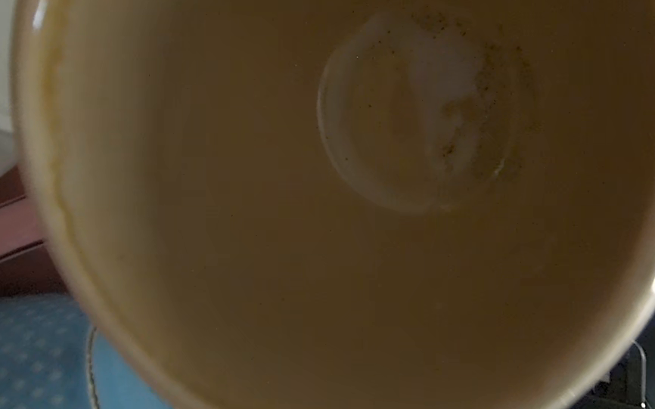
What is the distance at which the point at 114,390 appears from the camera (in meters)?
0.16

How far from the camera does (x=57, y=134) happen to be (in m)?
0.06

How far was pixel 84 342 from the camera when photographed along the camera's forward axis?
0.508ft

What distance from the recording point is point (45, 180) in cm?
6.2

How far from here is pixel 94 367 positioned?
15.5 centimetres

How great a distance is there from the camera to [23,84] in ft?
0.20
